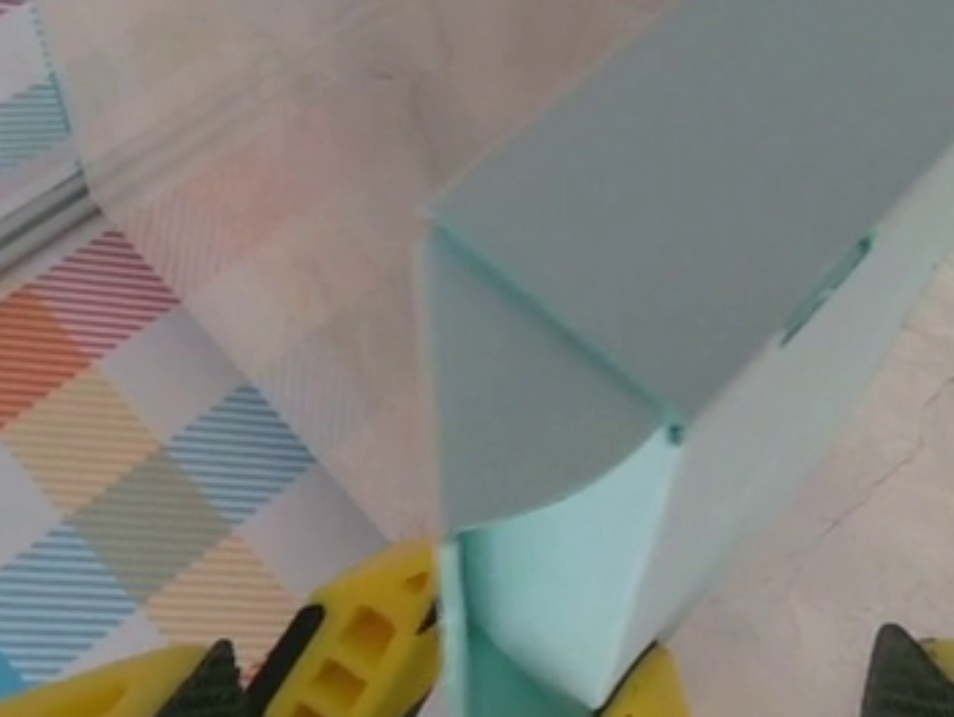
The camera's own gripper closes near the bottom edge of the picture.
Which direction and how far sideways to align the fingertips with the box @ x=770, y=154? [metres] right 0.027 metres
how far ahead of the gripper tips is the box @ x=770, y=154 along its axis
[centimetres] 5.9 centimetres
